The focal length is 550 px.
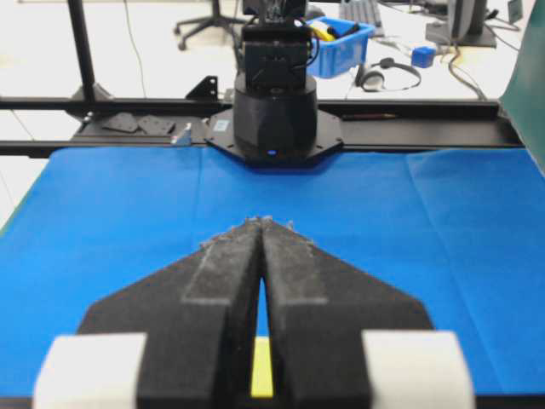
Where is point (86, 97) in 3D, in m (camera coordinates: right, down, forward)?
(-0.300, -0.187, 0.905)

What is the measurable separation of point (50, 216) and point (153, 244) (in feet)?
0.461

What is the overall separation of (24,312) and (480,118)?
2.420 feet

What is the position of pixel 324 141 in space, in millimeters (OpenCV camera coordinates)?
(76, -98, 769)

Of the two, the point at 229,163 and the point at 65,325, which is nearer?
the point at 65,325

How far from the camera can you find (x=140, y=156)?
0.781 metres

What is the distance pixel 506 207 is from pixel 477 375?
0.283 m

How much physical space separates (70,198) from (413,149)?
47.9 cm

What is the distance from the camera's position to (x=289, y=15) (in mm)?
649

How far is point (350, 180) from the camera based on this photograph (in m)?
0.730

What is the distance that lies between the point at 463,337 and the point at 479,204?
229 mm

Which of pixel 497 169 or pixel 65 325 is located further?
pixel 497 169

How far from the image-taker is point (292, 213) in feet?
2.174

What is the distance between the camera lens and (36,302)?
0.531 m

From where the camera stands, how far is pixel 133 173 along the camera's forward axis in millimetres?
739

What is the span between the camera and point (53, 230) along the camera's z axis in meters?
0.627

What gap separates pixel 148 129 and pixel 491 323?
56.2 centimetres

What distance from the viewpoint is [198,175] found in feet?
2.411

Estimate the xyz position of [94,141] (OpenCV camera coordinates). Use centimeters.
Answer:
(-25.9, -10.3, 81.9)

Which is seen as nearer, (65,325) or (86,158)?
(65,325)

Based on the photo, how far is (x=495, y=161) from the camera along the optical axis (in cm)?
79.0
